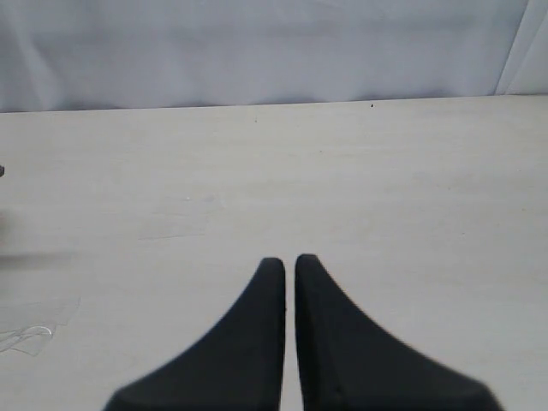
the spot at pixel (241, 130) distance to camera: 0.620 metres
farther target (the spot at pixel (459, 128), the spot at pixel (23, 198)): the spot at pixel (459, 128)
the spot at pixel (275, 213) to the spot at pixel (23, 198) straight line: 0.291 metres
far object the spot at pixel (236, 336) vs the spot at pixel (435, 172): the spot at pixel (435, 172)
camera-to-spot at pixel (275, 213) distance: 0.450 metres
